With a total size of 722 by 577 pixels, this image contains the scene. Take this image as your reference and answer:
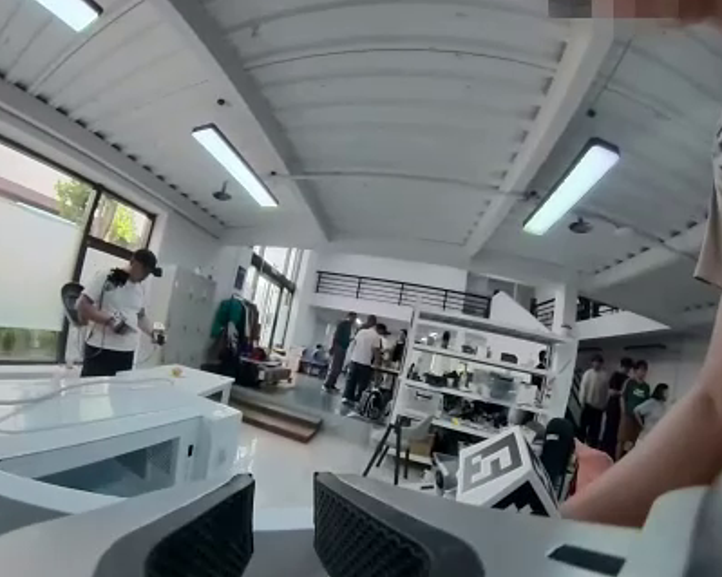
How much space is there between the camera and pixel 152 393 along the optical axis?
1.335 feet

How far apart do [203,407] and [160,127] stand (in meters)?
2.821

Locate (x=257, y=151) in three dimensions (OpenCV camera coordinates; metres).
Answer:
(-0.919, -1.371, 2.459)

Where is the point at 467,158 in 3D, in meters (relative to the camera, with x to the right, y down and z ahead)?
(0.921, -1.097, 2.318)

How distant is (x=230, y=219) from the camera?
162.63 inches

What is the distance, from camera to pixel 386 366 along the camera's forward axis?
4.490 metres

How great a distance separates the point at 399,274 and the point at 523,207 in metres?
2.872

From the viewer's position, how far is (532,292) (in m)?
7.923

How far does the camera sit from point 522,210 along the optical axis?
2869mm

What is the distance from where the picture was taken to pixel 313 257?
539.8 centimetres

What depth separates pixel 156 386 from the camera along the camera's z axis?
1.486 feet

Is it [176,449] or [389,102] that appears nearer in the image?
[176,449]

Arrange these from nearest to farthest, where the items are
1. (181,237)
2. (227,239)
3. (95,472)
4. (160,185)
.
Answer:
1. (95,472)
2. (160,185)
3. (181,237)
4. (227,239)

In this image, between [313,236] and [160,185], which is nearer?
[160,185]

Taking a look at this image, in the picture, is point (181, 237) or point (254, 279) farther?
point (254, 279)

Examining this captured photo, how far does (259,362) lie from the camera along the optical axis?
13.811 ft

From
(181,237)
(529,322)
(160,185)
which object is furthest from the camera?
(529,322)

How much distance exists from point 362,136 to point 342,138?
0.166 metres

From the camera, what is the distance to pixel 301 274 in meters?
5.139

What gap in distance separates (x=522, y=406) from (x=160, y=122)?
15.342 feet

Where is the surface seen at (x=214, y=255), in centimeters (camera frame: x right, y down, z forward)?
(-247.6, -64.5, 430.9)

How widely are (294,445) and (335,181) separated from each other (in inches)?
116.71

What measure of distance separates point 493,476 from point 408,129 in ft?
7.807
